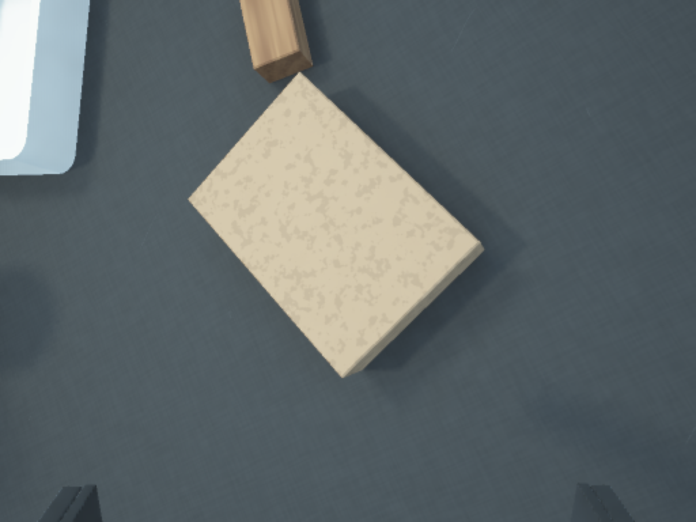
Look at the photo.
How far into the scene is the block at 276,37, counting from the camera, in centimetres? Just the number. 23.4
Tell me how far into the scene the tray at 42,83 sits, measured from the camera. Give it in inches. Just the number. 10.4
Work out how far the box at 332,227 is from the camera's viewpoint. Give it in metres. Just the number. 0.206
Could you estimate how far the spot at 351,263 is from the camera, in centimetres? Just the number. 20.2
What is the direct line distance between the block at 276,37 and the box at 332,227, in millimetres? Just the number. 95
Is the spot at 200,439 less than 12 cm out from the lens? no
